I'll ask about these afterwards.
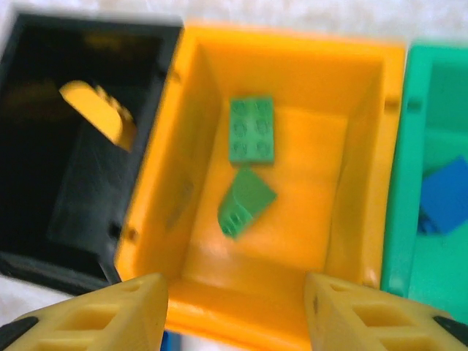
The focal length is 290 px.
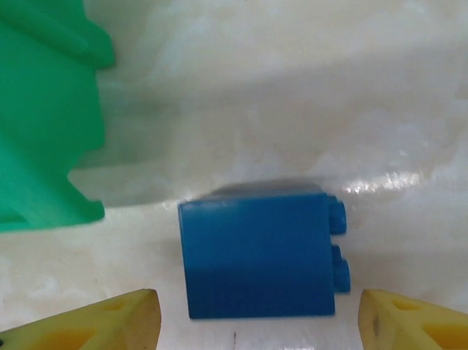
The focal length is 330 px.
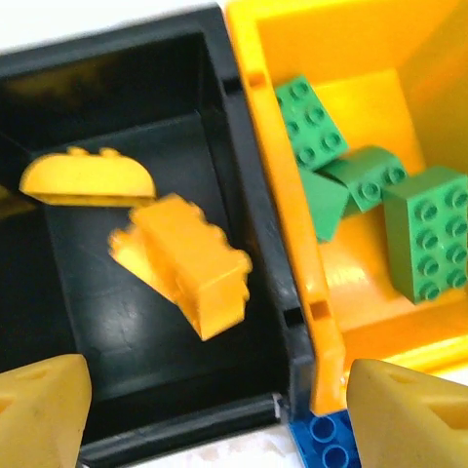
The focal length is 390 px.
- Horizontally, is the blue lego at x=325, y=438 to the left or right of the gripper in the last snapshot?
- Right.
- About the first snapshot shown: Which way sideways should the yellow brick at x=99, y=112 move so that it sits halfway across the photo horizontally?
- Right.
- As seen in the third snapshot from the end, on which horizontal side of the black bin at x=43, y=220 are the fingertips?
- Right.
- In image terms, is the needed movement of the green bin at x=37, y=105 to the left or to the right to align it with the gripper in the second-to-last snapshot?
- Right.
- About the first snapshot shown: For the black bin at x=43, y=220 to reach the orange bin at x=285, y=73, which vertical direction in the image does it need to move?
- Up.
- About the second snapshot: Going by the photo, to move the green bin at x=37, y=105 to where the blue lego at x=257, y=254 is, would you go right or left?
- Right.
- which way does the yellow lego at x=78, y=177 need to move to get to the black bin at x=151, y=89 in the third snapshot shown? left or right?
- Right.
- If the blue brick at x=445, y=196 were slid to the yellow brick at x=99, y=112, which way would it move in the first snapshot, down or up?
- Up.
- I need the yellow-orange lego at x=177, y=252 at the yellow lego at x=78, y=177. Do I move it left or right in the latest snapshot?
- Left.
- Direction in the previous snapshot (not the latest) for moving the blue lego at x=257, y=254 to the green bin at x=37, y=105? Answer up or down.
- Up.
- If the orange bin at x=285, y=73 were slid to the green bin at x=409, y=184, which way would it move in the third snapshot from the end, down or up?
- Down.
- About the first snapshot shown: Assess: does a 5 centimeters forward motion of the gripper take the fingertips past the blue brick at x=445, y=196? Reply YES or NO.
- NO.
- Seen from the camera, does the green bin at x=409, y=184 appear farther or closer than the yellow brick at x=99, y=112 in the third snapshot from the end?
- Closer.
